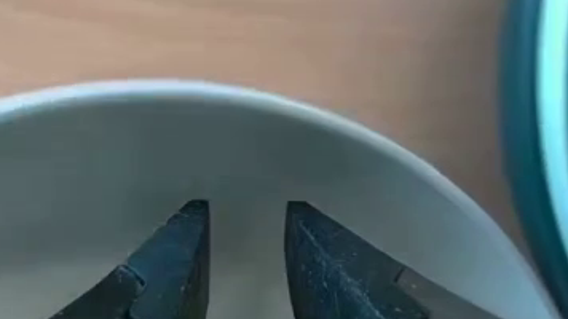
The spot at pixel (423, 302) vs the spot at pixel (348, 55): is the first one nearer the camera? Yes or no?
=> Yes
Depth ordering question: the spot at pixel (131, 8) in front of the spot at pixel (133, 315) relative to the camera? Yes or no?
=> No
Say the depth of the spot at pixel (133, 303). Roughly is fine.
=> 62mm
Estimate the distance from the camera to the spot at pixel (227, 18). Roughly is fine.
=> 122mm
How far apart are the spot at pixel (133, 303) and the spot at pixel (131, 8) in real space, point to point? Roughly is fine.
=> 76mm
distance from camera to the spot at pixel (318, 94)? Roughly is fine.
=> 130mm
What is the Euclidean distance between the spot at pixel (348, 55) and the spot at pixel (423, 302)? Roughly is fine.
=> 77mm
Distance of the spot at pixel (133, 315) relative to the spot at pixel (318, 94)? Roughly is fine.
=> 83mm
